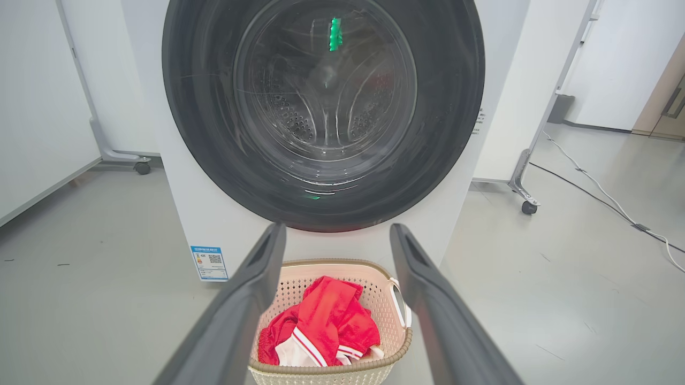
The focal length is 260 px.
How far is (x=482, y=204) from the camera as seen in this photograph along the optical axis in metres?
1.161

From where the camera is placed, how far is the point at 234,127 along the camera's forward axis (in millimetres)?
456

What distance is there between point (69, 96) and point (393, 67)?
105.8 centimetres

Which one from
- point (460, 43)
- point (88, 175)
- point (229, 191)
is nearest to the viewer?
point (460, 43)

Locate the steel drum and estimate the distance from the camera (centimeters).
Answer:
(324, 102), 48.0 centimeters

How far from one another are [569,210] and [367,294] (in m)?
1.206

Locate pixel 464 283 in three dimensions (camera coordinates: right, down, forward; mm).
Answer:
(340, 220, 733)

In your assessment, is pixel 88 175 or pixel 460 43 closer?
pixel 460 43

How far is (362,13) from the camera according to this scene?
0.391 metres

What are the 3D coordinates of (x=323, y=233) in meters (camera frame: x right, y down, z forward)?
(-0.043, 0.064, 0.573)

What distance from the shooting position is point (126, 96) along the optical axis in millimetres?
884

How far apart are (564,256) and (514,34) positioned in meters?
0.844

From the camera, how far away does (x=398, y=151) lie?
0.469m

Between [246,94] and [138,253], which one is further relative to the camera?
[138,253]

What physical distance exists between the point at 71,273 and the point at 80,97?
66.0 cm

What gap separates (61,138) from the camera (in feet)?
2.649

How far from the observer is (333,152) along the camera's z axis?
0.502m

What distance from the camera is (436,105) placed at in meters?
0.420
